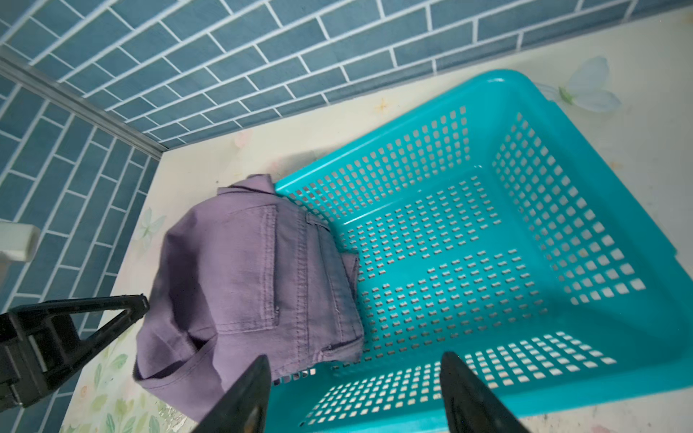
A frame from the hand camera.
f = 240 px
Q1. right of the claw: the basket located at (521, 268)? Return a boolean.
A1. True

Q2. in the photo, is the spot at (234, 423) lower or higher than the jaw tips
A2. In the photo, the spot at (234, 423) appears lower than the jaw tips.

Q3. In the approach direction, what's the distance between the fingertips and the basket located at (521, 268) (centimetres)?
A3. Around 15.4 cm to go.

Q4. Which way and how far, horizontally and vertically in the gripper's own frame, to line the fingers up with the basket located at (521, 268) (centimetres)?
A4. The in-plane displacement from the gripper axis to the basket located at (521, 268) amounts to 18.6 cm to the right and 7.1 cm down.

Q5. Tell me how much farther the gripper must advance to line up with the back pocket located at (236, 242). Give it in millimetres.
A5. Approximately 166 mm.

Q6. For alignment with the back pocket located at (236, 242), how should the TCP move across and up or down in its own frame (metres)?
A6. Move the gripper 0.124 m to the left and 0.050 m down.

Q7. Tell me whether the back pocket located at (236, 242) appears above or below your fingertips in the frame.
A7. The back pocket located at (236, 242) appears above the fingertips in the frame.

